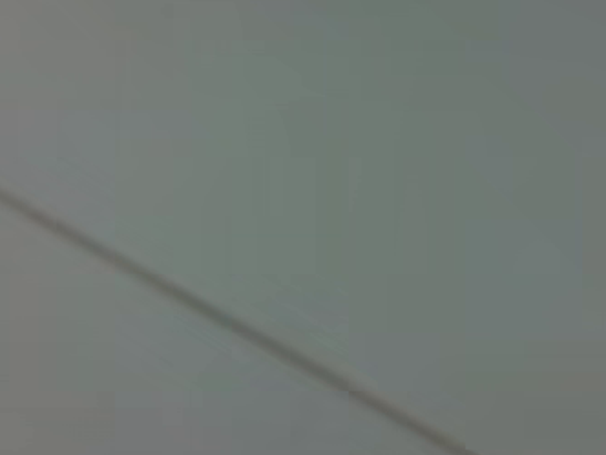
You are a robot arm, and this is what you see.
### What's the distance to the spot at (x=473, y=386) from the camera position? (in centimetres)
Roughly 47.3 cm.

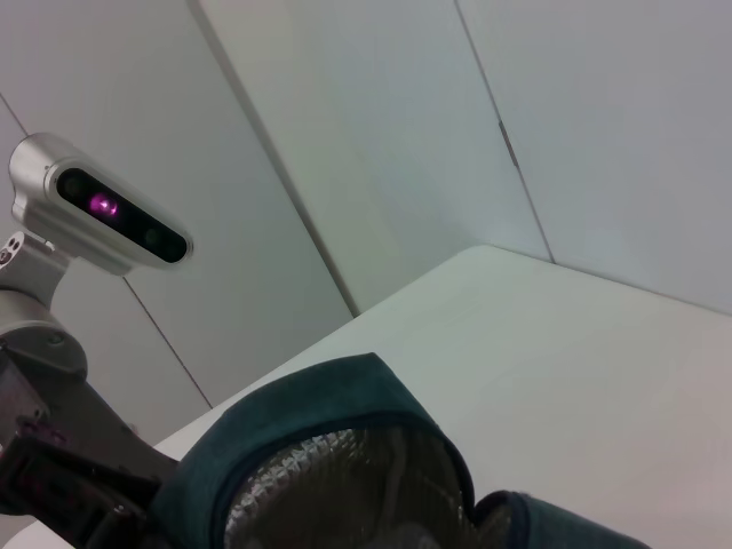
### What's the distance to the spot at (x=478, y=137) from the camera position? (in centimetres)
Roughly 62.7 cm.

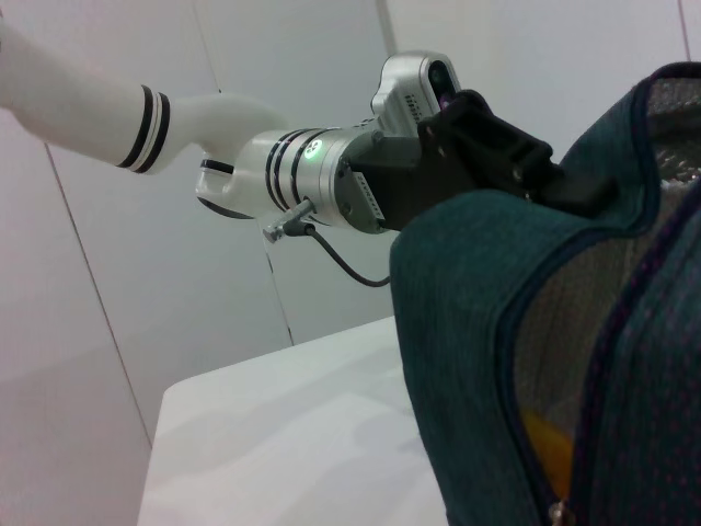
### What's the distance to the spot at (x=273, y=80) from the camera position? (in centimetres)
Roughly 133.3 cm.

